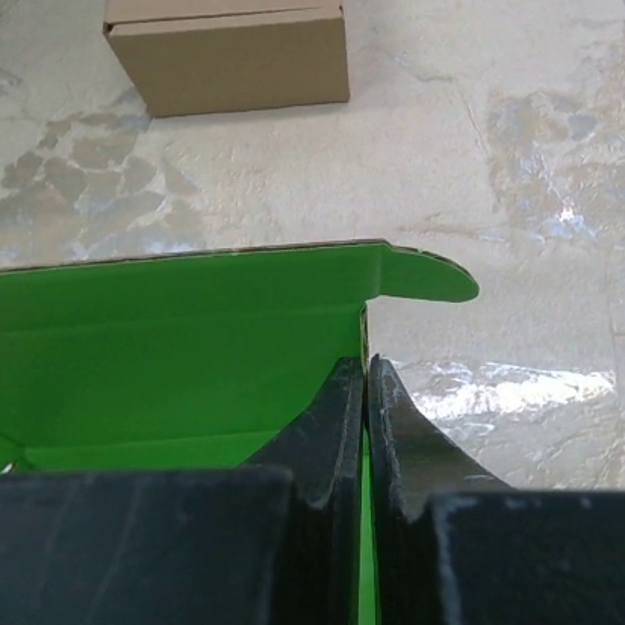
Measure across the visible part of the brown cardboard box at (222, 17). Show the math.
True span ~ 9.0 cm
Edges: (104, 26), (341, 9)
Span in the image = sqrt((341 - 104)**2 + (26 - 9)**2) = 238 px
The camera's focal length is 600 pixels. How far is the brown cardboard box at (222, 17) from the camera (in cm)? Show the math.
Distance from the camera = focal length * true span / span in the image = 600 * 9.0 / 238 = 22.7 cm
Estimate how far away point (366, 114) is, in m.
0.27
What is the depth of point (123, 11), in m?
0.23
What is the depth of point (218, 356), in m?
0.15
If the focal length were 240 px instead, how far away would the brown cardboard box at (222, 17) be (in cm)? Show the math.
Distance from the camera = focal length * true span / span in the image = 240 * 9.0 / 238 = 9.1 cm
